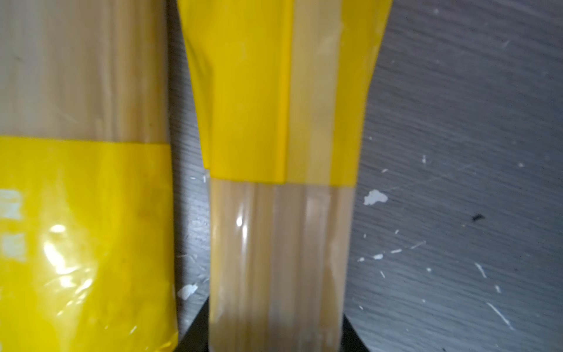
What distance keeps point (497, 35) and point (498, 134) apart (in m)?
0.039

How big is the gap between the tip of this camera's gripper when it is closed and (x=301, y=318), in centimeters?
4.1

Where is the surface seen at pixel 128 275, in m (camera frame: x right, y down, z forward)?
(-0.055, 0.036, 0.078)

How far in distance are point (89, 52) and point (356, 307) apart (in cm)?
14.9

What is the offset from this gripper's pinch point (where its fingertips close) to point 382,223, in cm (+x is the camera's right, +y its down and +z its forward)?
(5.6, -2.9, 0.2)

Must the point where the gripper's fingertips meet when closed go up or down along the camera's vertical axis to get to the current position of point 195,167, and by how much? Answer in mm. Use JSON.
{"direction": "up", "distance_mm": 55}

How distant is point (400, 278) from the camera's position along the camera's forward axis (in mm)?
100

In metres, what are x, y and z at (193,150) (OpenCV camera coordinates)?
(-0.036, -0.012, 0.094)

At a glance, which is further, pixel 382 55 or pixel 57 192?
pixel 382 55

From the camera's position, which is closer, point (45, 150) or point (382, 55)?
point (45, 150)

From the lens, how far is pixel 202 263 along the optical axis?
10.1 centimetres

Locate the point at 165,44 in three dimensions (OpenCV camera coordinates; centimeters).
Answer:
(-4.3, -5.1, 8.1)

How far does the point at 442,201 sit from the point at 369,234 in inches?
1.45

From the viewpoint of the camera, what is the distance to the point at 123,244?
75mm

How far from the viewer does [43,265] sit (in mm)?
69

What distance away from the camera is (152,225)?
82 mm

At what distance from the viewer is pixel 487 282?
0.326 feet

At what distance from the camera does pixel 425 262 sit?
0.099 meters

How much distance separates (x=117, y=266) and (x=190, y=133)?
58mm

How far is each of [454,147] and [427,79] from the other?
3.2cm

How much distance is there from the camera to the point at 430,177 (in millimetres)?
93

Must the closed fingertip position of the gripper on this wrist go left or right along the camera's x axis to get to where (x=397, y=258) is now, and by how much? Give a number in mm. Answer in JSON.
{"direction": "right", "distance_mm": 66}

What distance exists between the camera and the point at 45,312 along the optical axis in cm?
7.2

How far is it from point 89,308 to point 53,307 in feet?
0.040

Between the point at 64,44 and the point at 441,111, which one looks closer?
the point at 64,44
